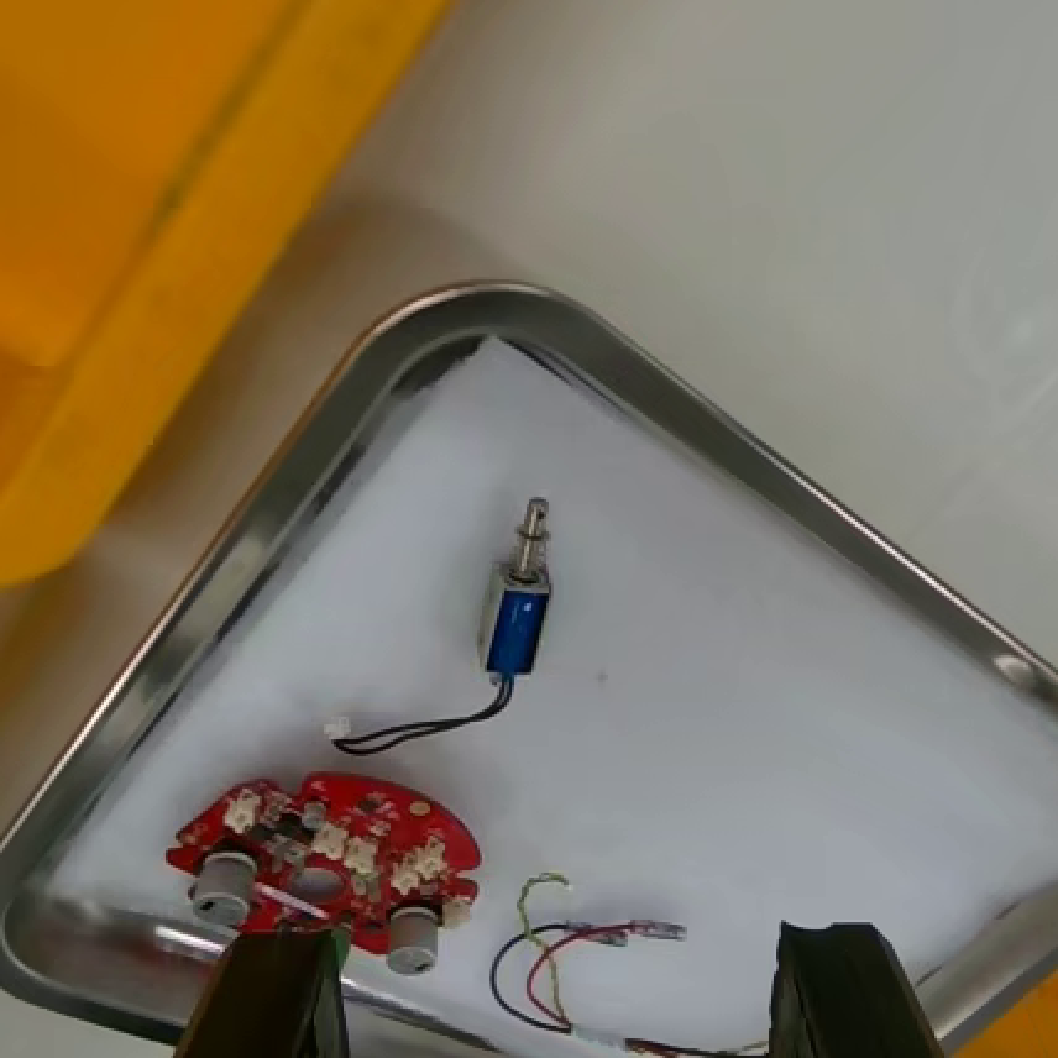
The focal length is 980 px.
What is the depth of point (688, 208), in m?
0.243
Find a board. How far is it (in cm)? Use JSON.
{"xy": [330, 859], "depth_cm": 29.8}
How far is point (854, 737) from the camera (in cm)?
33.1
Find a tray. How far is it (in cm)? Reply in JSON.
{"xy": [787, 488], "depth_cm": 24.9}
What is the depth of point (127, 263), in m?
0.220
